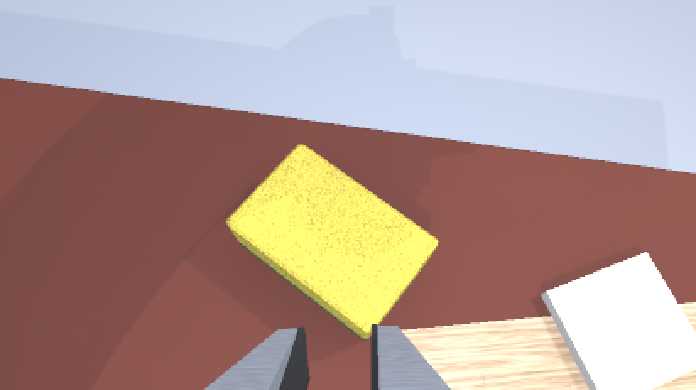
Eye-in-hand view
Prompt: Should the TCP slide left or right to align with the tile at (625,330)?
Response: Pretty sure it's right.

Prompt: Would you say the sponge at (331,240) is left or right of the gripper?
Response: I'd say left.

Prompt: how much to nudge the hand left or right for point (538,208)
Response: 117mm to the right.

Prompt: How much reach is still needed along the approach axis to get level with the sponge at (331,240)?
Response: 131mm ahead.

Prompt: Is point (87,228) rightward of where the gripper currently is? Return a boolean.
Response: False

